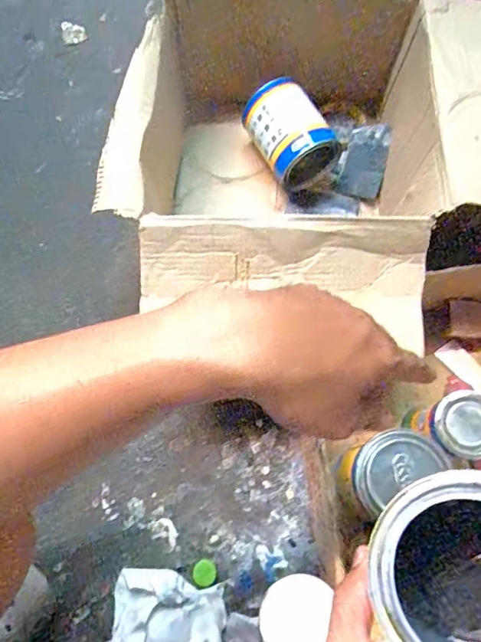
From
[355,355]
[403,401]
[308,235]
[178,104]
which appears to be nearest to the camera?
[355,355]

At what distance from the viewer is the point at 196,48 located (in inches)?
27.91

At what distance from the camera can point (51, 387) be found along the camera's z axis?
22.7 cm

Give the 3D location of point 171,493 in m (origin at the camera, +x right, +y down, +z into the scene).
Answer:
(-0.092, 0.232, 0.647)

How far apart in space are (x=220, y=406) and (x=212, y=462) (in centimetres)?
7.6

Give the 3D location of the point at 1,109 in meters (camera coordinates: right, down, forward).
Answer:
(-0.434, -0.384, 0.872)

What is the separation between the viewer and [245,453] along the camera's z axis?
658mm

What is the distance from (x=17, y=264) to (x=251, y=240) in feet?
1.51

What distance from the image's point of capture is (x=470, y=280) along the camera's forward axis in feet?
1.94

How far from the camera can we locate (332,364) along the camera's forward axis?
0.25 meters

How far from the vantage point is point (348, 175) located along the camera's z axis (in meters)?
0.78

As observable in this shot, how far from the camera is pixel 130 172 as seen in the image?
57.5 cm

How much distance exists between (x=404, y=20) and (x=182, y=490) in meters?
0.72

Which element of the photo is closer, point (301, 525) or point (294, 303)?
point (294, 303)

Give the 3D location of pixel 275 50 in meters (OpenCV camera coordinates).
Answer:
(0.054, -0.421, 0.748)

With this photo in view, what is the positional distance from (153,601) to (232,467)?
18.4 centimetres

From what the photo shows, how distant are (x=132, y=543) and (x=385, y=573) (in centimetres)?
45.2

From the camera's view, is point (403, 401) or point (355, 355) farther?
point (403, 401)

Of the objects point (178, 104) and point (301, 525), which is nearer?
point (301, 525)

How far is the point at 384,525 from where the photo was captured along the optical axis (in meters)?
0.26

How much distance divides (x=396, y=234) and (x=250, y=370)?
381 millimetres

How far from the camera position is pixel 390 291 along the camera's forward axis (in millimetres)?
567

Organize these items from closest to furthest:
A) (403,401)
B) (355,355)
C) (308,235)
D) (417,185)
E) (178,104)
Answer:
(355,355) < (308,235) < (417,185) < (403,401) < (178,104)
